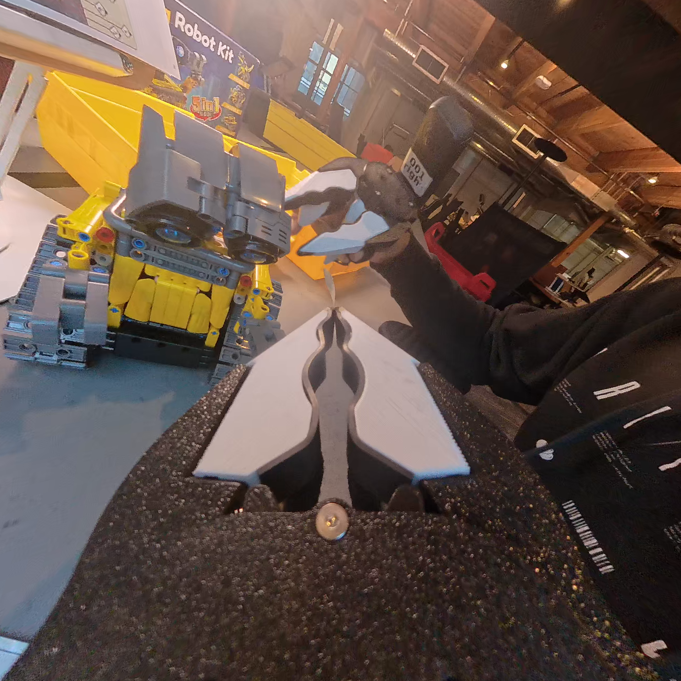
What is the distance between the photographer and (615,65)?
8.858 ft

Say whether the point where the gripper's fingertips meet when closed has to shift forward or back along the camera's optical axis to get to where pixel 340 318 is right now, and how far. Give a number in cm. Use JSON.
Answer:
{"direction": "back", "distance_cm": 2.9}

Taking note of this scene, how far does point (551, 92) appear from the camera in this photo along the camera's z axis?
14.465 feet

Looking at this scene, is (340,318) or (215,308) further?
(215,308)

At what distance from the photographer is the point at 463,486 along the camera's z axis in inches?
2.44

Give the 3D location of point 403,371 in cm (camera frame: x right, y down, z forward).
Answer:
(2.1, 1.0, 9.4)

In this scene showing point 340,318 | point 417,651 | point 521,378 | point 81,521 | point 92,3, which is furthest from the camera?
point 521,378

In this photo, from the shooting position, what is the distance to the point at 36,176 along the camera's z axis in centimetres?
32.5

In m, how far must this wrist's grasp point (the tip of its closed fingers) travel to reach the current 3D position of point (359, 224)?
0.15

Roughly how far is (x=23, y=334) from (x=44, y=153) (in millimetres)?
362

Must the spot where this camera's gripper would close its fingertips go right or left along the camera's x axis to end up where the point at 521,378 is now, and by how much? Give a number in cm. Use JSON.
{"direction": "right", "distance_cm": 26.5}

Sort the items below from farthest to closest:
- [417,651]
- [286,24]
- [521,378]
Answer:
[286,24] → [521,378] → [417,651]

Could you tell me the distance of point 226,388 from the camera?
3.41 inches

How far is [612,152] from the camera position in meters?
4.77

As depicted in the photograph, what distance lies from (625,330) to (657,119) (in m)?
4.38

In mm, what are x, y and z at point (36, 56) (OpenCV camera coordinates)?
(-195, -182, 183)

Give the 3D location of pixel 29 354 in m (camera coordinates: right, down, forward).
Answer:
(-0.188, 0.008, 0.173)

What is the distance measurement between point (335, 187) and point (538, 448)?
0.32 meters

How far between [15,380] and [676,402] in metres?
0.48

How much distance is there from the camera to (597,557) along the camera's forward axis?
212 mm

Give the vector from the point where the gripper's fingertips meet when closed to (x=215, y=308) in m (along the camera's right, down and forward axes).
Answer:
(-0.093, -0.010, 0.060)

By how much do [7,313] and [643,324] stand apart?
58.3cm

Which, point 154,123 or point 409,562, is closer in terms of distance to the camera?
point 409,562

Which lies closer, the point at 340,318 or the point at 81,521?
the point at 340,318

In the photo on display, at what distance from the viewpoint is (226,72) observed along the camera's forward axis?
0.53m

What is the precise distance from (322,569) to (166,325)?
218 millimetres

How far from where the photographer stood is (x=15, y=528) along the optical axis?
0.449 ft
